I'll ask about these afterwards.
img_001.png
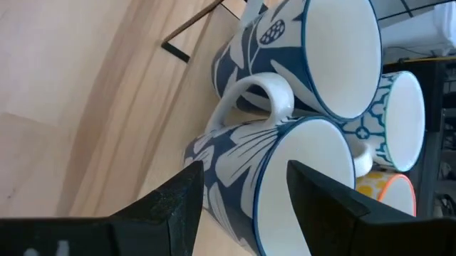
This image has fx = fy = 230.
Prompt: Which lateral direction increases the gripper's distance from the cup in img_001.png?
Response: left

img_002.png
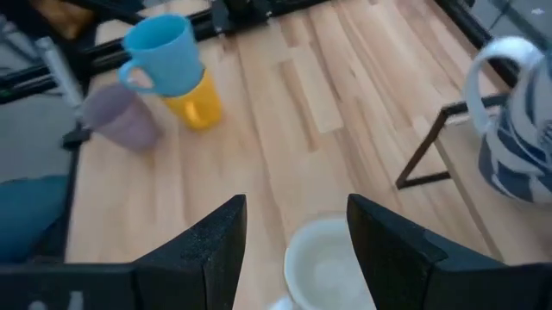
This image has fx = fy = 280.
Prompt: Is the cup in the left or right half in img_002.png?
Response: left

